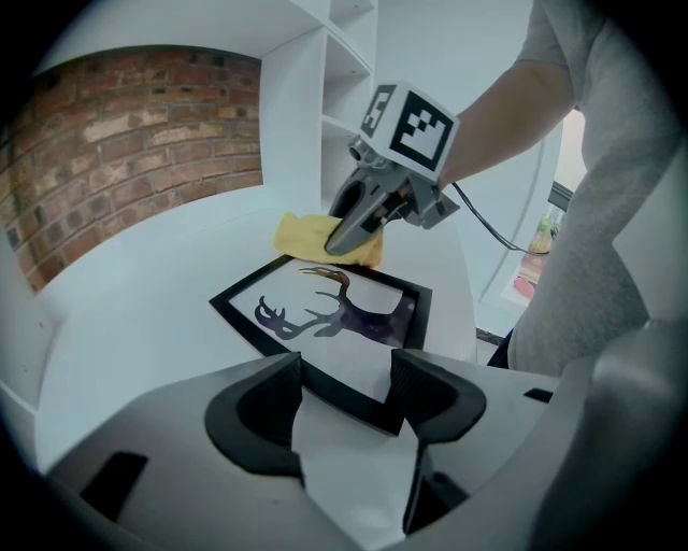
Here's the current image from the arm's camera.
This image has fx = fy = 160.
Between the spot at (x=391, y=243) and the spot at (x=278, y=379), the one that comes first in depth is the spot at (x=278, y=379).
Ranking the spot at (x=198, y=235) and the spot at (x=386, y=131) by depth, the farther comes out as the spot at (x=198, y=235).
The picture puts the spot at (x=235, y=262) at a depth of 0.22 m.
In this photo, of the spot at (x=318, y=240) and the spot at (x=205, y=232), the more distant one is the spot at (x=205, y=232).
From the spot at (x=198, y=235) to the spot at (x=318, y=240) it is 0.35 m.
